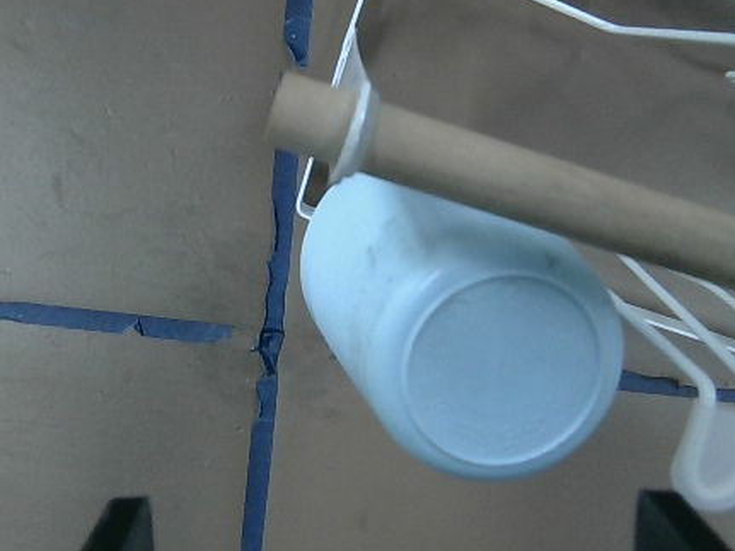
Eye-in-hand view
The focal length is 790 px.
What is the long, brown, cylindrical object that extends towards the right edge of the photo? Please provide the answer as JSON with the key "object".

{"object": "wooden dowel"}

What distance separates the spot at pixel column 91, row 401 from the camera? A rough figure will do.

roughly 36 cm

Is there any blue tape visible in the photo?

Yes, there is.

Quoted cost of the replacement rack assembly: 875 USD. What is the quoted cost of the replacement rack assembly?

The quoted cost of the replacement rack assembly is 875 USD.

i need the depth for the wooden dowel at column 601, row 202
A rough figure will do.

roughly 14 cm

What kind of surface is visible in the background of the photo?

A flat, brownish surface

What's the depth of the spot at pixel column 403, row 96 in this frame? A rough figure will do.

roughly 31 cm

